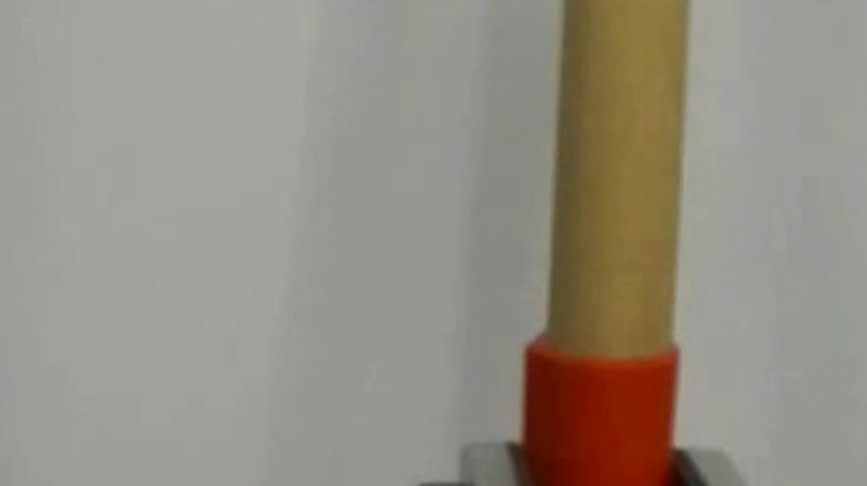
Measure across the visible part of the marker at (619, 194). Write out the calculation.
Real size ≈ 1.3 cm
Endpoints: (555, 190), (679, 198)
Apparent size = sqrt((679 - 555)^2 + (198 - 190)^2) = 124 px
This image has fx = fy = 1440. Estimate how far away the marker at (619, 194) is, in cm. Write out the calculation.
Depth = focal length * real size / apparent size = 1440 * 1.3 / 124 = 15.1 cm
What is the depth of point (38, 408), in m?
0.272
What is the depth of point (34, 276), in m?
0.256
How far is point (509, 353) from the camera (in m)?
0.251
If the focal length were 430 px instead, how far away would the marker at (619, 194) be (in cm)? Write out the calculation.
Depth = focal length * real size / apparent size = 430 * 1.3 / 124 = 4.5 cm
